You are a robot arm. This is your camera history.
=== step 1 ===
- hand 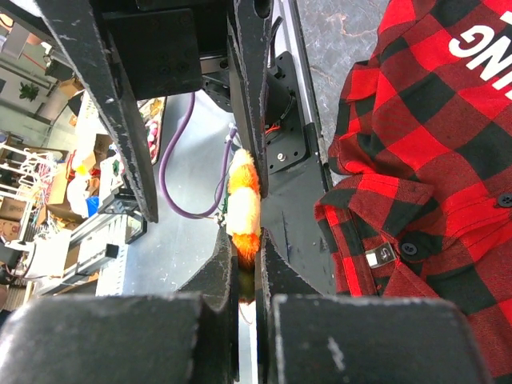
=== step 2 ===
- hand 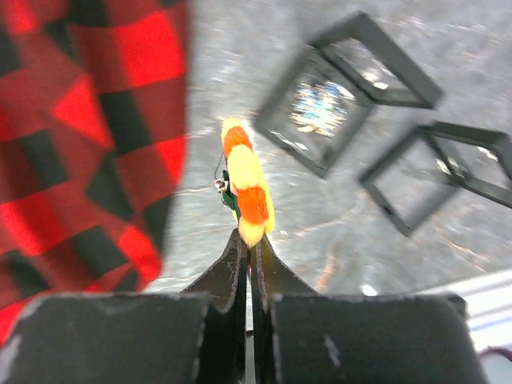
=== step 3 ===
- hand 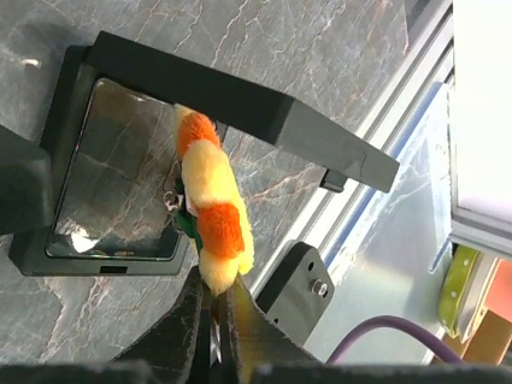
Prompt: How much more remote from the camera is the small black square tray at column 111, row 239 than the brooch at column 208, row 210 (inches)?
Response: about 1.8 inches

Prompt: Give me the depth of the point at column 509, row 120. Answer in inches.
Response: about 16.2 inches

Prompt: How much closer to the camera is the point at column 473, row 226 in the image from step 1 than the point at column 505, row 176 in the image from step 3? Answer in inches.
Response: 9.4 inches

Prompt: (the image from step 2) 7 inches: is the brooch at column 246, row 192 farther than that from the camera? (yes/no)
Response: no

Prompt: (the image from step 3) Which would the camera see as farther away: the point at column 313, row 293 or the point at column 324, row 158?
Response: the point at column 313, row 293

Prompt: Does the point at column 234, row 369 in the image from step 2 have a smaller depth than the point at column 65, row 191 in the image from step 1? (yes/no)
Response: yes

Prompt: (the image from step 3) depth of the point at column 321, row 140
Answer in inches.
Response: about 4.1 inches

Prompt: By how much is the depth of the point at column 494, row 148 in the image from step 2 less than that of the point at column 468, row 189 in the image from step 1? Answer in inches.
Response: 2.6 inches

